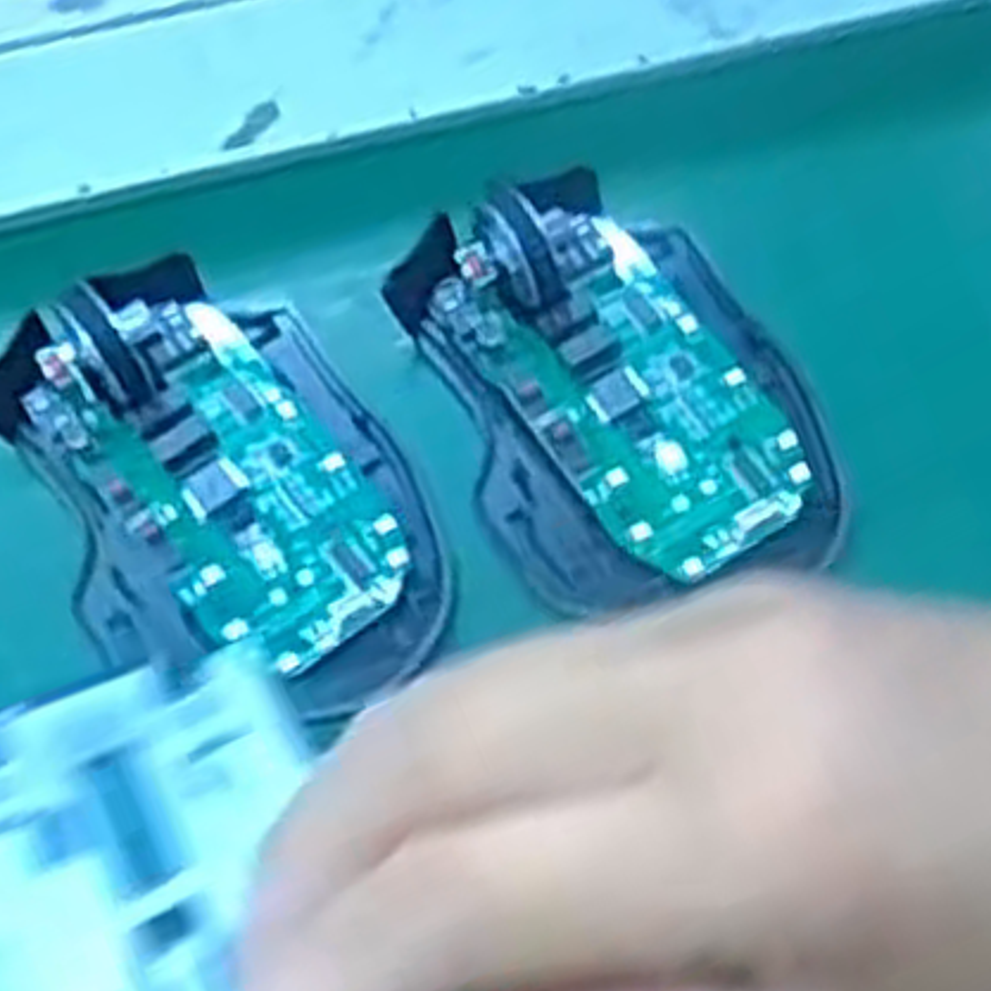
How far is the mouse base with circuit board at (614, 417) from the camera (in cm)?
36.3
